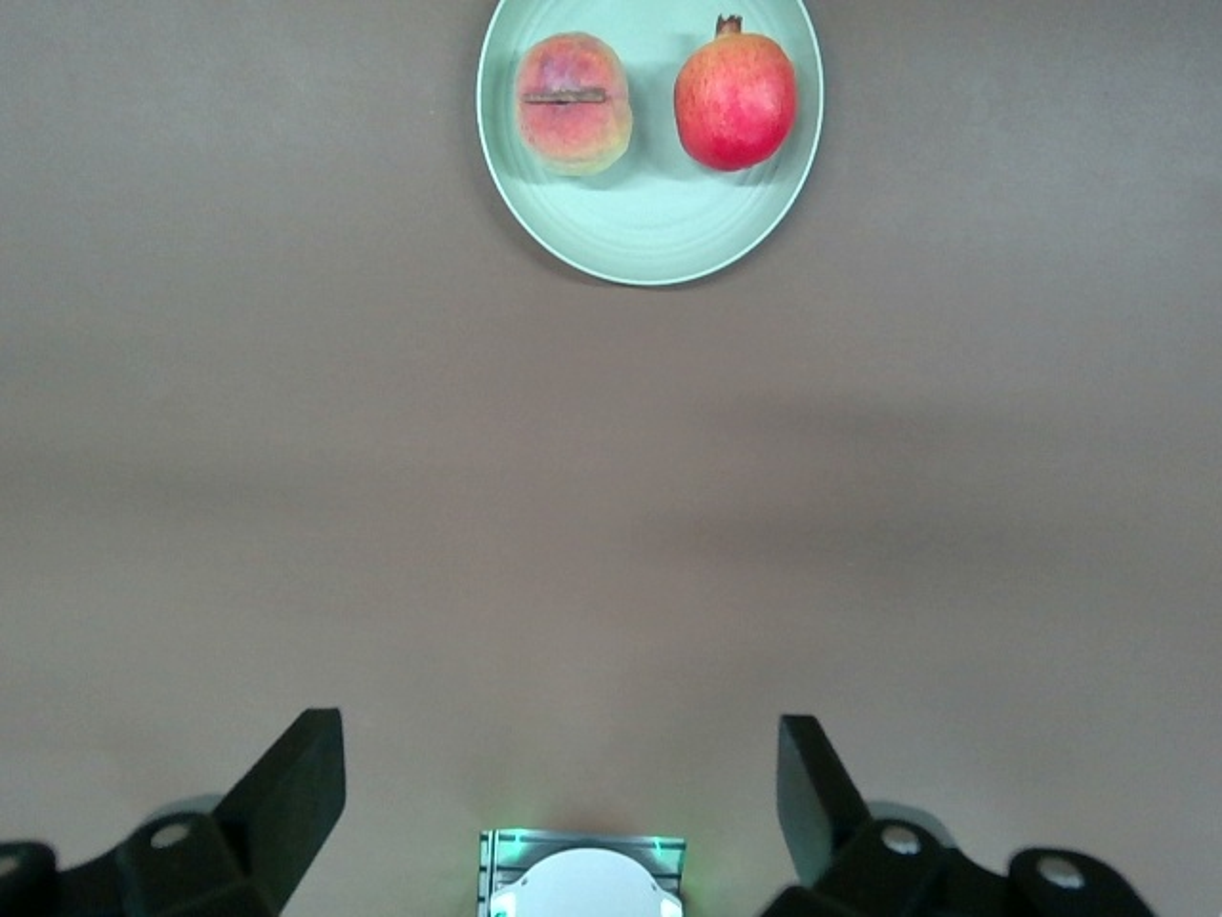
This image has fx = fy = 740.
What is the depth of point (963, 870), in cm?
10.4
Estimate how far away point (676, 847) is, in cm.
70.1
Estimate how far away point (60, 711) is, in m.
0.64
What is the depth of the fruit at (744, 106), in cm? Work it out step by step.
True size ≈ 7.5 cm
Edge pixels: (685, 66), (785, 135)
Size in pixels = √((785 - 685)² + (135 - 66)²) = 121 px
Depth = focal length × true size / size in pixels = 740 × 7.5 / 121 = 45.9 cm
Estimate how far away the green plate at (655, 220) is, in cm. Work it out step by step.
True size ≈ 22.3 cm
Edge pixels: (482, 142), (816, 142)
Size in pixels = 816 - 482 = 334 px
Depth = focal length × true size / size in pixels = 740 × 22.3 / 334 = 49.4 cm
